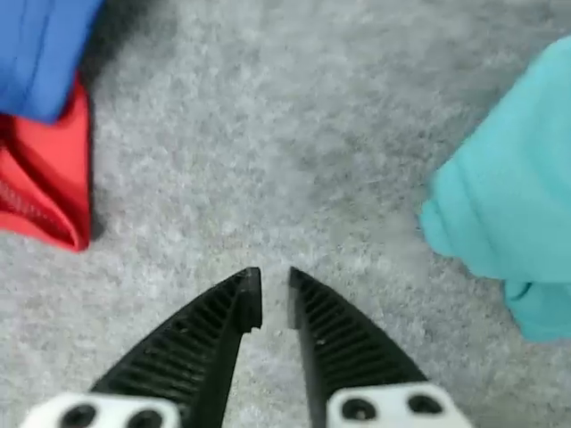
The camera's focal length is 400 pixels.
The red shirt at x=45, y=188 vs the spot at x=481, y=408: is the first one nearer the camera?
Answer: Yes.
